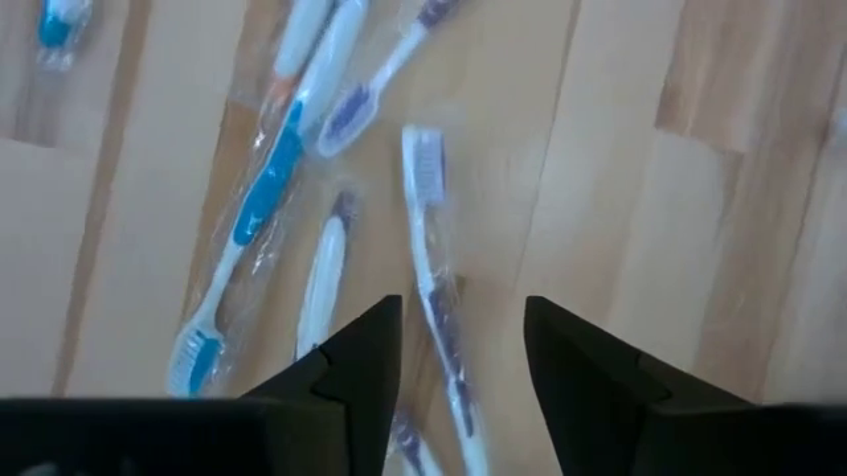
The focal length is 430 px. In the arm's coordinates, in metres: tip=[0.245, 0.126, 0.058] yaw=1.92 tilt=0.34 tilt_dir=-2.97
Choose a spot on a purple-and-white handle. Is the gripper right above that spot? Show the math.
Purple-and-white handle: at (442, 315)
Going straight down, the gripper lands at: (438, 281)
Gap right in the picture ≈ 0.002 m
Gap up in the picture ≈ -0.014 m
Picture right, in the arm's axes = (cos(yaw), sin(yaw)) = (cos(1.92), sin(1.92)) = (-0.342, 0.940)
Picture up, in the arm's axes = (-sin(yaw), cos(yaw)) = (-0.940, -0.342)
Move = gap right * picture right + gap up * picture up = 0.002 * (-0.342, 0.940) + (-0.014) * (-0.940, -0.342) = (0.012, 0.007) m
New position = tip + move = (0.245, 0.126) + (0.012, 0.007) = (0.257, 0.133) m
Distance to move = sqrt(0.012^2 + 0.007^2) = 0.014 m
Lined up (within 0.02 m)? 0.014 < 0.02, so yes
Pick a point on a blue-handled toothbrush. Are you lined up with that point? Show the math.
Blue-handled toothbrush: at (266, 198)
Going straight down, the gripper lands at: (438, 281)
Gap right in the picture ≈ -0.068 m
Gap up in the picture ≈ 0.033 m
Picture right, in the arm's axes = (cos(yaw), sin(yaw)) = (cos(1.92), sin(1.92)) = (-0.342, 0.940)
Picture up, in the arm's axes = (-sin(yaw), cos(yaw)) = (-0.940, -0.342)
Move = gap right * picture right + gap up * picture up = -0.068 * (-0.342, 0.940) + 0.033 * (-0.940, -0.342) = (-0.008, -0.075) m
New position = tip + move = (0.245, 0.126) + (-0.008, -0.075) = (0.237, 0.051) m
Distance to move = sqrt((-0.008)^2 + (-0.075)^2) = 0.075 m
Lined up (within 0.02 m)? 0.075 >= 0.02, so no
